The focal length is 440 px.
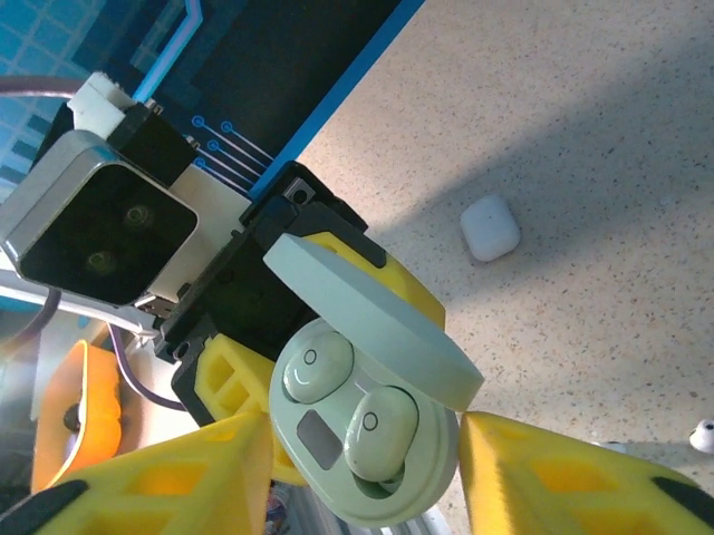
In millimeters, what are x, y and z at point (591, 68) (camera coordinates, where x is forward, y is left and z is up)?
(396, -214, 187)

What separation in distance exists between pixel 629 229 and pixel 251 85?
55.8 centimetres

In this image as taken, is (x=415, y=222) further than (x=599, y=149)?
Yes

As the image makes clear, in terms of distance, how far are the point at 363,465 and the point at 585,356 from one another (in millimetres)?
267

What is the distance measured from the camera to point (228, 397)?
0.14 m

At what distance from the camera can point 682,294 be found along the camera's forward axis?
0.940ft

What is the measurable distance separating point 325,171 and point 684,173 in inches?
16.47

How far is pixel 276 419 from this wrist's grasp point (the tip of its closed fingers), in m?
0.04

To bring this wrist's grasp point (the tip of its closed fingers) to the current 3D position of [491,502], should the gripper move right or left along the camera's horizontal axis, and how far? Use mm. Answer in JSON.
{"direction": "right", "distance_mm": 21}

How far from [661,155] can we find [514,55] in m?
0.21

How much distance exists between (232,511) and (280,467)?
0.06 metres

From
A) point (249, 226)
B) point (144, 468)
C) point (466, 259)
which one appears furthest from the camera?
point (466, 259)

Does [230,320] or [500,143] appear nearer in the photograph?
[230,320]

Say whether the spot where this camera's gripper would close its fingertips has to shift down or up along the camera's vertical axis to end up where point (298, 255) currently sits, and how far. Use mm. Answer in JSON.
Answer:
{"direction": "up", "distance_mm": 38}

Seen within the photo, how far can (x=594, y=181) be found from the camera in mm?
355

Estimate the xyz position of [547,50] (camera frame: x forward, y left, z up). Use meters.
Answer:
(0.437, -0.191, 0.224)

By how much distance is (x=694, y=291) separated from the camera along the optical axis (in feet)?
0.93

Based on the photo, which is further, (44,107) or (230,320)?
(44,107)

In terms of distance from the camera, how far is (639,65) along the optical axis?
36.7 cm

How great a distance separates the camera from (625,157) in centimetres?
34.5

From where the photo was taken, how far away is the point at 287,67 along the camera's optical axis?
2.190ft

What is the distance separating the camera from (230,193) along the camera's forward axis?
0.565 ft

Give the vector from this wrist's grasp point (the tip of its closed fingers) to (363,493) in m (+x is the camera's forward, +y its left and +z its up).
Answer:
(0.006, 0.000, -0.016)

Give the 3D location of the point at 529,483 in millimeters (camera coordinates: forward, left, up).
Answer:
(62, -24, -30)

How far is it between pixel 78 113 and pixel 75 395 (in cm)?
86.5

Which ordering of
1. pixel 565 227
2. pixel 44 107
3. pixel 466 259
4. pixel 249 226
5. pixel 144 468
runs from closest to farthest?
pixel 144 468, pixel 249 226, pixel 565 227, pixel 466 259, pixel 44 107

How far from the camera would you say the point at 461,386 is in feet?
0.26
